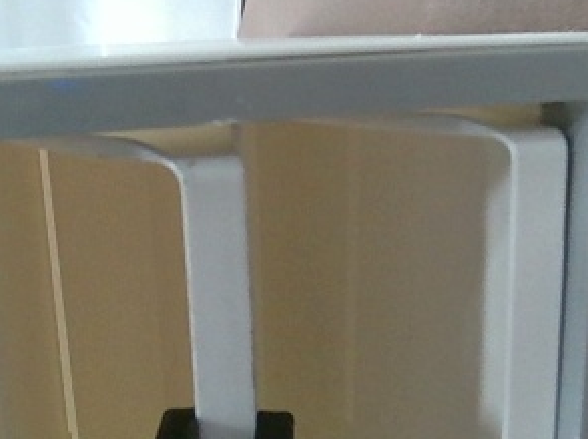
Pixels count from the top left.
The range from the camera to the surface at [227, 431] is 15.2 cm.
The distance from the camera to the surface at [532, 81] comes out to 14.5 cm.
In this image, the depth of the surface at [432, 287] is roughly 19.7 cm.
